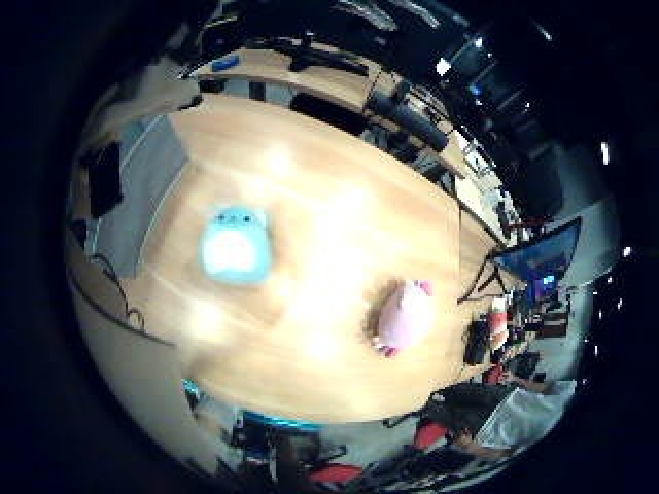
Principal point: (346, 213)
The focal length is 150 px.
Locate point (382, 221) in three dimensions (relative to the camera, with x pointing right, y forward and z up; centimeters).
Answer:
(9.2, 37.4, 1.7)

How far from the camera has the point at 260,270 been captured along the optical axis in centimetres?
19.0

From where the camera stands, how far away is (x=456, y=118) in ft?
5.613

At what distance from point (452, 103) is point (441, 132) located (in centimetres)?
233.0

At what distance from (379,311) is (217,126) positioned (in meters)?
0.631

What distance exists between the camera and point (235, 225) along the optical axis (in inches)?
7.63

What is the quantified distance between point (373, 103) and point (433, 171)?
841mm

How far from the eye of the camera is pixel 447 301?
1.250ft

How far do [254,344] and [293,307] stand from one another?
0.353 feet

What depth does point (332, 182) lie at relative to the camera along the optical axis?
359 mm

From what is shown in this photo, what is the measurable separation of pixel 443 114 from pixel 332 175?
52.7cm

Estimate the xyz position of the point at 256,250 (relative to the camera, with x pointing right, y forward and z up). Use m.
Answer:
(-0.116, 0.187, -0.029)

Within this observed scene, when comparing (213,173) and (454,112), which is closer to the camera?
(213,173)

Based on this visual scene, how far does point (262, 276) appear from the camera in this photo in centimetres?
19.2

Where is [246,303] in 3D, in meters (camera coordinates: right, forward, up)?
(-0.176, 0.232, -0.135)

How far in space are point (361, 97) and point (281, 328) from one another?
657mm

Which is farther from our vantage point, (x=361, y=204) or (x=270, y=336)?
(x=361, y=204)

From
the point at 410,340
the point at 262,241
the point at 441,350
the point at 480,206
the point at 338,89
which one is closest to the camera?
the point at 262,241

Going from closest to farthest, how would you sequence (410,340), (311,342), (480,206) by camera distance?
(410,340), (311,342), (480,206)

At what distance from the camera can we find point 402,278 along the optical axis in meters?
0.350

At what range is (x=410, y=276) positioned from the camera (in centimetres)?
36.0

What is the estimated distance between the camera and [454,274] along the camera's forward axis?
0.417m

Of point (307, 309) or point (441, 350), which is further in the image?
point (441, 350)
